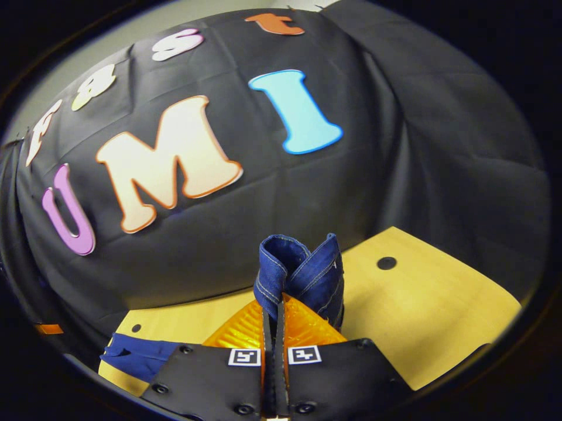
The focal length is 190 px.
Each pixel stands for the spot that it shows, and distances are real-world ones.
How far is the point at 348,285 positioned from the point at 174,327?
0.52 m

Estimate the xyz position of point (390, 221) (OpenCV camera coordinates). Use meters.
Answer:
(0.362, 0.038, 0.538)

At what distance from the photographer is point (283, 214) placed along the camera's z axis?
45.1 centimetres

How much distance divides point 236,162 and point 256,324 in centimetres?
39.0

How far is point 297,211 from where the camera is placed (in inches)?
17.93

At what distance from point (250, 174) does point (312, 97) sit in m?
0.30

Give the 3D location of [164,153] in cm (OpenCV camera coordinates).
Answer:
(-28.2, -16.1, 37.0)

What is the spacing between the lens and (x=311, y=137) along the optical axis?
0.43 metres

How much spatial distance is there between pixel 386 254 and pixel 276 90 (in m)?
0.57

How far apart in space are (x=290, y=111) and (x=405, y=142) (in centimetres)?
42.8

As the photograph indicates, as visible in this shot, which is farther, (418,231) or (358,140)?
(418,231)

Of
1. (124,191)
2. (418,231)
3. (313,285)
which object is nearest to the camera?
(313,285)

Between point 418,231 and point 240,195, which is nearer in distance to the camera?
point 240,195

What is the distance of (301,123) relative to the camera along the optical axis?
0.42m

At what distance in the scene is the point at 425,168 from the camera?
0.53 m

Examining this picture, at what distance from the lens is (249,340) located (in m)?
0.07

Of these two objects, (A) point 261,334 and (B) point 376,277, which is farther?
(B) point 376,277

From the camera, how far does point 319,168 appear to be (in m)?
0.45

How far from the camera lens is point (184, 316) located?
0.43m

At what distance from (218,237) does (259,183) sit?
17.9 centimetres

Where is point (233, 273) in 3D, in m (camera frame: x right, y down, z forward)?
(-0.128, 0.197, 0.472)

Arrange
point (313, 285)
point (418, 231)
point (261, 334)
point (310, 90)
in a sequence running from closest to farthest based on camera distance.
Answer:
point (261, 334)
point (313, 285)
point (310, 90)
point (418, 231)

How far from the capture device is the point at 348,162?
0.46 meters
